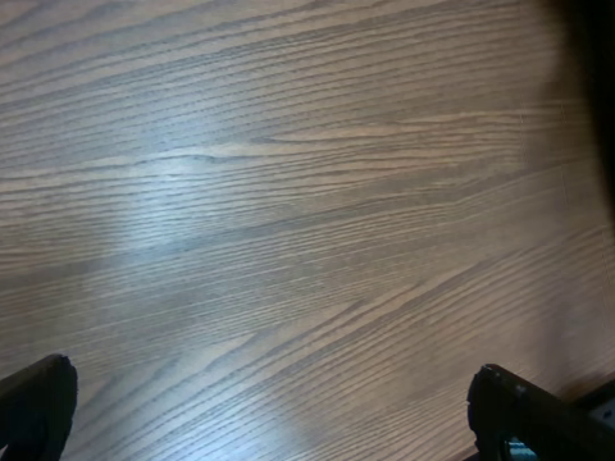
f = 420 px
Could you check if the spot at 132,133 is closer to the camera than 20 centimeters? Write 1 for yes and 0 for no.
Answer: 0
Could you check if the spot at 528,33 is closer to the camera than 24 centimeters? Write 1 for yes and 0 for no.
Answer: 0
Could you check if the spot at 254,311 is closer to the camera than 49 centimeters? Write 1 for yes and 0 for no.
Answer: 1
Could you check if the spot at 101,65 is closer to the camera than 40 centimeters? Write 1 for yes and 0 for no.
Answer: 1
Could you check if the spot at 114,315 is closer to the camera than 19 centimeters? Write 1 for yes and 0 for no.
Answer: 0
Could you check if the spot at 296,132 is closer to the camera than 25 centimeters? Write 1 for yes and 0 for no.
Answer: 0
